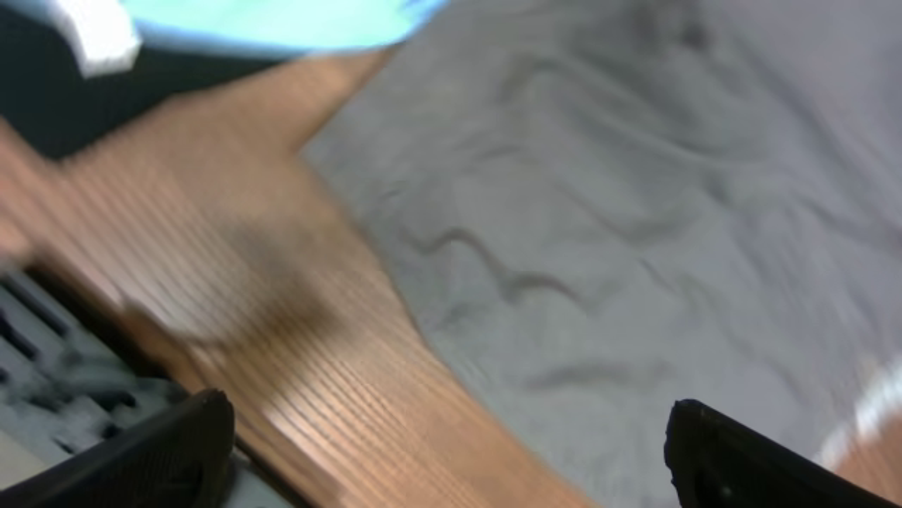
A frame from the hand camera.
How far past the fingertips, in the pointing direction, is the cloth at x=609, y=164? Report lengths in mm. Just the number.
244
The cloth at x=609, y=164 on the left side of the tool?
no
